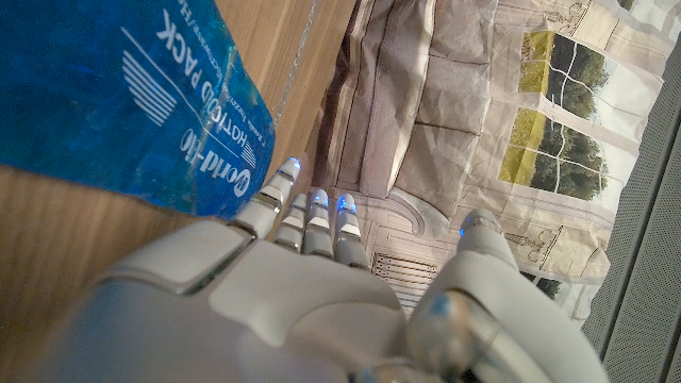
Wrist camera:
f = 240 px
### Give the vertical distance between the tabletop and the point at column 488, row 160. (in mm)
It's 401 millimeters up.

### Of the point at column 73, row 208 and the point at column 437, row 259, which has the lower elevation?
The point at column 73, row 208 is lower.

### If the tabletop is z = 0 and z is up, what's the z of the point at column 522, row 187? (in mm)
It's 489 millimeters up.

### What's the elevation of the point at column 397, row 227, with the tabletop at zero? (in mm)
It's 257 millimeters up.

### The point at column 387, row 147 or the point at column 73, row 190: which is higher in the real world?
It's the point at column 387, row 147.

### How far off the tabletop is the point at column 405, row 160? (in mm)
Its height is 234 millimeters.

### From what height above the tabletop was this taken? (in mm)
It's 109 millimeters up.

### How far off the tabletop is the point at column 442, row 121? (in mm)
It's 278 millimeters up.

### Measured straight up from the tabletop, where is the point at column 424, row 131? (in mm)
It's 249 millimeters up.

